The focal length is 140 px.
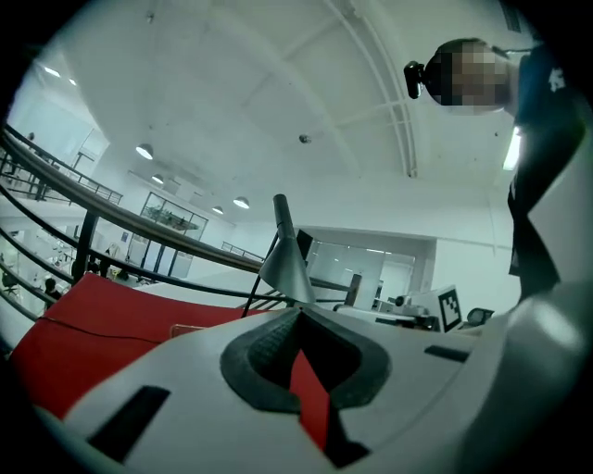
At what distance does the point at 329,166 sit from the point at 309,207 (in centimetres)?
123.8

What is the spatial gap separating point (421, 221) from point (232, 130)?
4830 millimetres

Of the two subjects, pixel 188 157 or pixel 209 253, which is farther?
pixel 188 157

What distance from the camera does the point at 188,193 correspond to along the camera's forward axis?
17.038 feet

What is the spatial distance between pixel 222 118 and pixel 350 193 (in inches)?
147.12

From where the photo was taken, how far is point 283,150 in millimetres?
3292

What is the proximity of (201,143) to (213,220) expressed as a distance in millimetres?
4296

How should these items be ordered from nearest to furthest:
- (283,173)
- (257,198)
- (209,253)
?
(209,253) → (283,173) → (257,198)

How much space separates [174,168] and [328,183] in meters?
6.679

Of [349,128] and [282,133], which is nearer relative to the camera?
[349,128]

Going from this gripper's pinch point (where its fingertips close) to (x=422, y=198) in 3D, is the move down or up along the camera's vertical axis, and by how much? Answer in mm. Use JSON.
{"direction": "up", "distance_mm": 828}

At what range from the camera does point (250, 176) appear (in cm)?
469.8

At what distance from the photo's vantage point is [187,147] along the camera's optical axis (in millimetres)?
3696

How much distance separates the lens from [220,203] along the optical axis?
21.313 feet

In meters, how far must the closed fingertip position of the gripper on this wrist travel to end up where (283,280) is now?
0.199

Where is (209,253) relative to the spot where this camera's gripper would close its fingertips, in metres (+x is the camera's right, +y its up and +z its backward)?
(-0.477, -0.024, -0.557)

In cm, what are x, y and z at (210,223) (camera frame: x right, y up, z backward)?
(-471.4, 81.3, -678.4)

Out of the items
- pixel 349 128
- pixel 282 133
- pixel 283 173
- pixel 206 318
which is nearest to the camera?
pixel 206 318

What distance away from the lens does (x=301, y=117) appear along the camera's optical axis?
2263 millimetres

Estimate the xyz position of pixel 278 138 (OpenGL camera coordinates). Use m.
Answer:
(-0.487, 2.441, -2.951)

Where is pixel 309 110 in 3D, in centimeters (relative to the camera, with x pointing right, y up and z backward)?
(21.4, 241.1, -207.7)

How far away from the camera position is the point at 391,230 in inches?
93.21

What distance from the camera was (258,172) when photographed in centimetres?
440.2

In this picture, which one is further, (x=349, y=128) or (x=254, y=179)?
(x=254, y=179)

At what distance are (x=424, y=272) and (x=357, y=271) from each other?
205.2 centimetres

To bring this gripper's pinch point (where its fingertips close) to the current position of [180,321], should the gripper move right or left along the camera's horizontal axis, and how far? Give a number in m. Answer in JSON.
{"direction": "left", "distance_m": 0.443}

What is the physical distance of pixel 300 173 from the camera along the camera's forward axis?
399.5 cm
